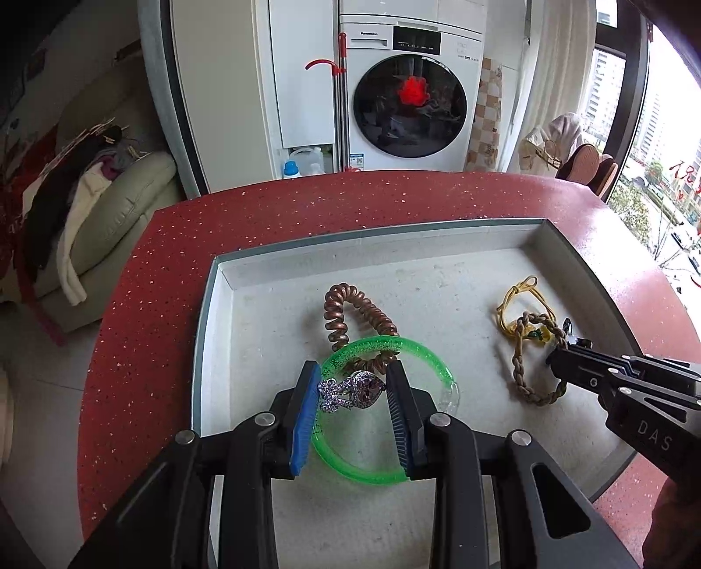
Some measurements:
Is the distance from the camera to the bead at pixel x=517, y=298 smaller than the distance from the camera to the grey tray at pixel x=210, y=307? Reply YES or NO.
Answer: NO.
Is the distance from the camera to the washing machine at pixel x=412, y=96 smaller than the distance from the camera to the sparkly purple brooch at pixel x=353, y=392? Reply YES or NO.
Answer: NO.
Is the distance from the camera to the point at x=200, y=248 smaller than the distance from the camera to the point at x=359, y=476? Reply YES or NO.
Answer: NO.
